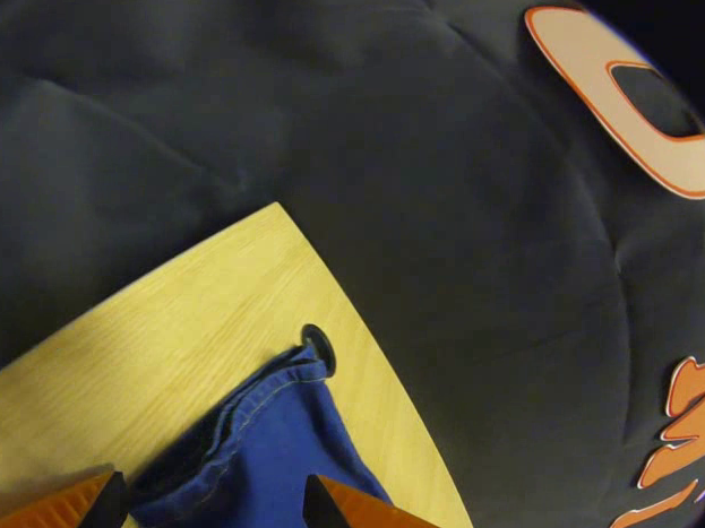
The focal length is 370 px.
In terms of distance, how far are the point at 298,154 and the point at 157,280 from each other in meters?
0.27

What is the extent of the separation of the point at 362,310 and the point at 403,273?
0.292 ft

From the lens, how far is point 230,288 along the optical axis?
29.5 centimetres

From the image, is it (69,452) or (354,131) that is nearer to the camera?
(69,452)

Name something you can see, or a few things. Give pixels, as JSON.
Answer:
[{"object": "jeans", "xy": [242, 502]}]

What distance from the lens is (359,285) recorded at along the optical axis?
19.40 inches

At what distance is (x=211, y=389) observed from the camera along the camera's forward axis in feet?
0.69

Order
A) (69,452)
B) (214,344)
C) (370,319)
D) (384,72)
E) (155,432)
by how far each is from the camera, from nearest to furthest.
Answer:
(69,452) < (155,432) < (214,344) < (384,72) < (370,319)

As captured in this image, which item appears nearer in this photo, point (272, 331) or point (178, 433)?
point (178, 433)

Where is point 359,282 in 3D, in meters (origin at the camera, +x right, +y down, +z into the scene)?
(0.009, 0.027, 0.490)

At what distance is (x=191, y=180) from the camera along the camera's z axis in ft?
1.36

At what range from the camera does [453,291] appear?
0.46m

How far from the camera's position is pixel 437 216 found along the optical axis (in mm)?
426

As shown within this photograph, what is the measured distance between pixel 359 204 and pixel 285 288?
0.16m

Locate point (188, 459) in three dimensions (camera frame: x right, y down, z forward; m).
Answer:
(-0.085, 0.124, 0.159)

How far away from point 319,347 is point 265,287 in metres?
0.09

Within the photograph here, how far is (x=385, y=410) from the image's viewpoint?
440 millimetres

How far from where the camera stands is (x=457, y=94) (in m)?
0.35
